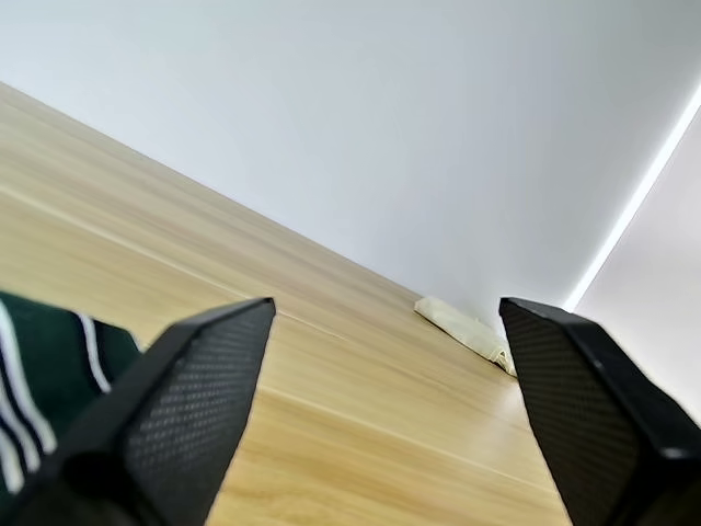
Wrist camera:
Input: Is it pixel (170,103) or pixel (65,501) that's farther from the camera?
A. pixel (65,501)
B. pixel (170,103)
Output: B.
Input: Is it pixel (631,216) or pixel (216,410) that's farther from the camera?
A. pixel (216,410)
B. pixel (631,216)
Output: B.
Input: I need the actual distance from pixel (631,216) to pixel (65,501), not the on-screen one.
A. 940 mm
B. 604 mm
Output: A.
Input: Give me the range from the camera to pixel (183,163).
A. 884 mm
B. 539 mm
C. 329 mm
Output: B.
